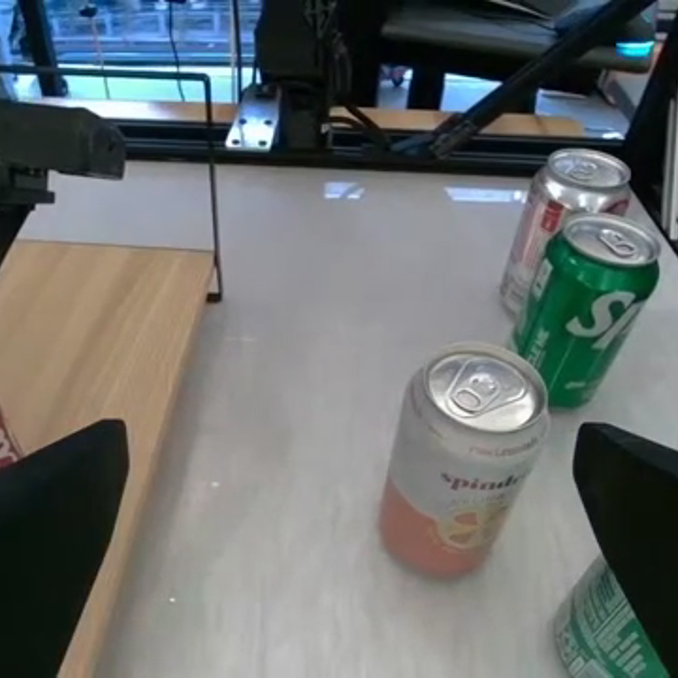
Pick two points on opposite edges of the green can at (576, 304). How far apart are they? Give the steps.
Actual span ≈ 6.1 cm
Edges: (534, 280), (626, 333)
Span in the image = √((626 - 534)² + (333 - 280)²) = 106 px
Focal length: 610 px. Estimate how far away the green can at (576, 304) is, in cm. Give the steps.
Depth = focal length × actual span / span in the image = 610 × 6.1 / 106 = 35.1 cm
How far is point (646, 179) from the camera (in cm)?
65.7
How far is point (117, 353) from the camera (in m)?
0.396
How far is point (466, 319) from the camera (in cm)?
49.7
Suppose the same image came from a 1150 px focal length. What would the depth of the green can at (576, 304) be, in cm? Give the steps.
Depth = focal length × actual span / span in the image = 1150 × 6.1 / 106 = 66.2 cm
